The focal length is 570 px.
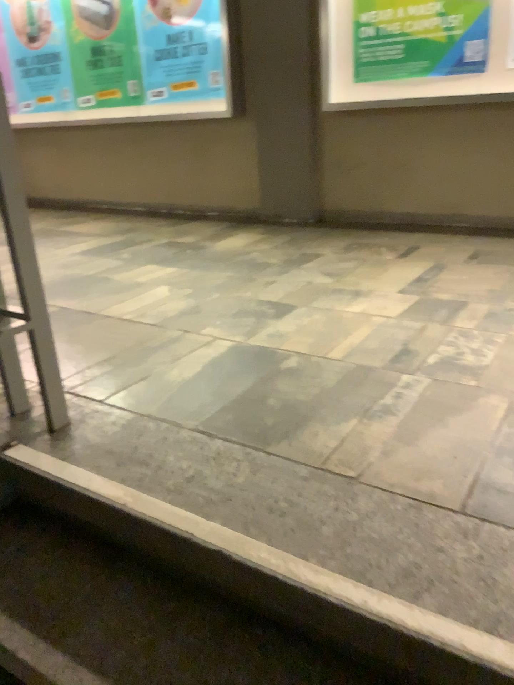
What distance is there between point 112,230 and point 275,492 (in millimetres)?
3381

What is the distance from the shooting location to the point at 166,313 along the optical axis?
2.45m

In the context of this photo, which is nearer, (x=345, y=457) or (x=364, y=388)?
(x=345, y=457)

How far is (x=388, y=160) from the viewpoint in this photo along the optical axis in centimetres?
384

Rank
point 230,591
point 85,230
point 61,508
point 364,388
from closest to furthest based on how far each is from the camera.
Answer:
point 230,591 → point 61,508 → point 364,388 → point 85,230

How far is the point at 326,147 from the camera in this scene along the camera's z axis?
13.2 feet

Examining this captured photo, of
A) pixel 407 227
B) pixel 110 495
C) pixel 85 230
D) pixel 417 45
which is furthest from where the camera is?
pixel 85 230

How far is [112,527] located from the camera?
4.35 feet

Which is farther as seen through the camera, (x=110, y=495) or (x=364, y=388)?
(x=364, y=388)

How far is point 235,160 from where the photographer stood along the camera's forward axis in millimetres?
4520

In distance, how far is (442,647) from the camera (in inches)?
34.8

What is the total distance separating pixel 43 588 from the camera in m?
1.24

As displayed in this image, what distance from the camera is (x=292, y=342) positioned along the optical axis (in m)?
2.06

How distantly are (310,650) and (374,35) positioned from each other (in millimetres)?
3596

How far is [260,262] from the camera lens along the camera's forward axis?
3.14 metres

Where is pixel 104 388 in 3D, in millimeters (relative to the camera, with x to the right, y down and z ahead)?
(-471, 165, 1787)

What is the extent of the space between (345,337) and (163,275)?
127cm

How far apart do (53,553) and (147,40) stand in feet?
14.1

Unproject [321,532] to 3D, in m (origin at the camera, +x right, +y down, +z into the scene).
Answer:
(0.13, 0.39, 1.13)

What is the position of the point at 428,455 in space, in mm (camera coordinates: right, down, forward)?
(407, 283, 1356)

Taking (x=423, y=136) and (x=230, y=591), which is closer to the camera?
(x=230, y=591)

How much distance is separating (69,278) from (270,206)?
1.83 metres

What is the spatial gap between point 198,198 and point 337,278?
94.4 inches
